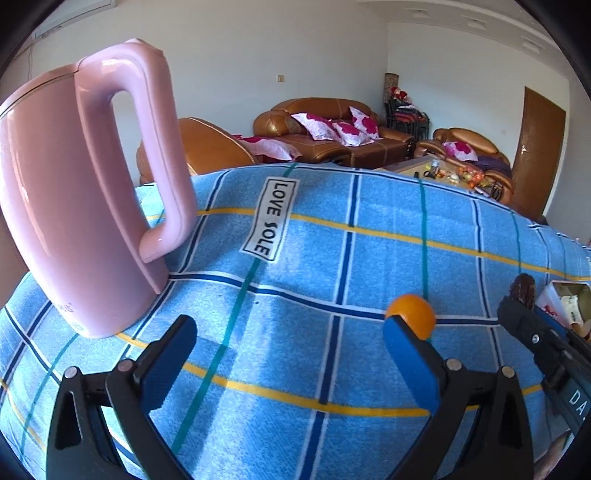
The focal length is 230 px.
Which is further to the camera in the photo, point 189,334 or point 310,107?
point 310,107

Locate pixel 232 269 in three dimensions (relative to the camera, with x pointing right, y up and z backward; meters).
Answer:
(-0.048, -0.014, -0.188)

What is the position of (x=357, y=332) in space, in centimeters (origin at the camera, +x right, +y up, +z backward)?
(5.1, -5.9, -15.6)

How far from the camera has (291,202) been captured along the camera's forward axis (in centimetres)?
22.2

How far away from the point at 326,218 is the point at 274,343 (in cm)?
12.5

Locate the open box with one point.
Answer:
(565, 302)

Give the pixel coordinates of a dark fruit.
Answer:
[522,290]

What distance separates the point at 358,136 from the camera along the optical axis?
6.726 ft

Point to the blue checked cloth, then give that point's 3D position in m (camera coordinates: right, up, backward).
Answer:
(332, 240), at (0.039, 0.011, -0.202)

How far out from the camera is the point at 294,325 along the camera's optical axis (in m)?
0.154

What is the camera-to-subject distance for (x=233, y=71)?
5.234 feet

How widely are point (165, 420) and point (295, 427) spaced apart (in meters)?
0.080

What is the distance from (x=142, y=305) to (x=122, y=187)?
0.101 metres

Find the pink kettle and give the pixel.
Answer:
(81, 192)

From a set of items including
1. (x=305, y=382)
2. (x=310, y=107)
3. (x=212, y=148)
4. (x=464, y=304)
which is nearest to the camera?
(x=305, y=382)

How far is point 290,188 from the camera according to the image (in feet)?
0.751

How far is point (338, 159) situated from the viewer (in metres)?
1.754

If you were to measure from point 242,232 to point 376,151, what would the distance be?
7.469 ft

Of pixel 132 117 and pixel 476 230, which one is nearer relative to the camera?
pixel 476 230

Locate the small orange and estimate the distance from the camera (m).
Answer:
[412, 314], 0.132 m

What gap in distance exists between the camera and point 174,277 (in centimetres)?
19.9

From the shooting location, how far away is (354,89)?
2.628 metres
